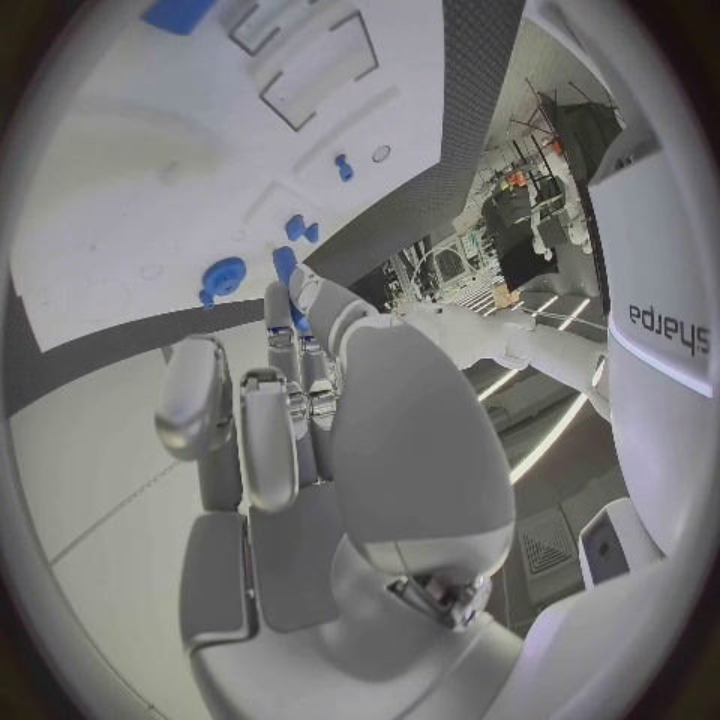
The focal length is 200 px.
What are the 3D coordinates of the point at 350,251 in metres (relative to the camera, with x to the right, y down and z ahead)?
(-0.007, -0.197, 0.434)

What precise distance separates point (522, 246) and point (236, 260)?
3.06 meters

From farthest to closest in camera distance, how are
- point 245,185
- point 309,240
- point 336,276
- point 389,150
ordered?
point 336,276
point 309,240
point 389,150
point 245,185

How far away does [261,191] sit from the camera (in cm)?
15.7

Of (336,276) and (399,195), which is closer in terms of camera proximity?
(399,195)

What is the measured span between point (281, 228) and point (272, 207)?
4.3cm

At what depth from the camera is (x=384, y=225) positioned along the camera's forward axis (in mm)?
390

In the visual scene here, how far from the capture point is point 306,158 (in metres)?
0.15

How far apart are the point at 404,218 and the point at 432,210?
9.0 centimetres

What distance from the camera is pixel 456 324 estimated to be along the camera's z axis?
383mm

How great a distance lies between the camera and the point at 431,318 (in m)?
0.38

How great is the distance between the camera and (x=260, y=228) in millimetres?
205

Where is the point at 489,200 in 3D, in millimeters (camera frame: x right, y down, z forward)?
(1195, -1120, 1323)

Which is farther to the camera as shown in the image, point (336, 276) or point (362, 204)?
point (336, 276)

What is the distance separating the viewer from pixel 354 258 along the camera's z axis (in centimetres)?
49.1

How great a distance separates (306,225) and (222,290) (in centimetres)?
13.6

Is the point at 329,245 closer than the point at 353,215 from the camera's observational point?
No

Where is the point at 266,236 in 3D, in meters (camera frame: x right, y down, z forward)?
(-0.110, -0.125, 0.224)

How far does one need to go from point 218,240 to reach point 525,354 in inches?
22.75

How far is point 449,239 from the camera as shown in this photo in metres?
2.24

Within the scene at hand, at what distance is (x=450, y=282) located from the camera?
2.50 meters

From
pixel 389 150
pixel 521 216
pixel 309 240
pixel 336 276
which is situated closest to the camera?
pixel 389 150

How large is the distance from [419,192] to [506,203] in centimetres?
161.0
